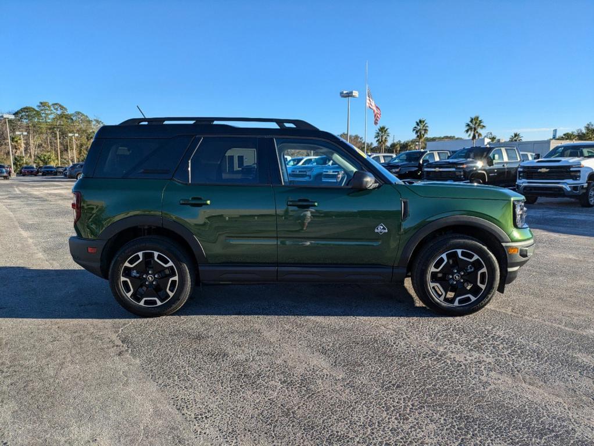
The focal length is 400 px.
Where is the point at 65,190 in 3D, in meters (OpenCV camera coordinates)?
(-13.32, -1.89, 23.17)

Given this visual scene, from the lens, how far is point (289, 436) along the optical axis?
2.26 metres

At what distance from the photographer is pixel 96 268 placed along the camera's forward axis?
4.02 meters

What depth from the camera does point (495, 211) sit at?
3916 millimetres

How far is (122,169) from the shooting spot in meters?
3.94

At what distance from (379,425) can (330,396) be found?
15.7 inches

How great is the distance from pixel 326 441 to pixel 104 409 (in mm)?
1386

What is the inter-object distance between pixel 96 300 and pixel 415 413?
3561 millimetres

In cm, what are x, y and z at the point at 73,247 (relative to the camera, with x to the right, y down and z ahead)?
(-223, 25, 402)

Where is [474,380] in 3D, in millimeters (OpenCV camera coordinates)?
(1256, 1112, 2852)

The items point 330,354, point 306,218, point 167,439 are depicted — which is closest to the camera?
point 167,439

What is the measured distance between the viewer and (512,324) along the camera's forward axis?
3801mm

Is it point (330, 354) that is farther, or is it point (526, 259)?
point (526, 259)

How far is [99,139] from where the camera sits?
12.9ft

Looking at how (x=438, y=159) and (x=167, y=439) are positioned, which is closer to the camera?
(x=167, y=439)

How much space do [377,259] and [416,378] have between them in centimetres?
129

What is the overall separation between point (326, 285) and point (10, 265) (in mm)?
4646

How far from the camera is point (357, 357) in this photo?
3.17 m

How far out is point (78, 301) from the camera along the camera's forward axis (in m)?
4.43

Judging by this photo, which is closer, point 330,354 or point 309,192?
point 330,354

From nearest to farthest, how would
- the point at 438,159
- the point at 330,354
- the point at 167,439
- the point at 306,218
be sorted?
1. the point at 167,439
2. the point at 330,354
3. the point at 306,218
4. the point at 438,159

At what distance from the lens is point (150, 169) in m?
3.93

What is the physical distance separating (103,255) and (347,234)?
2.42 meters
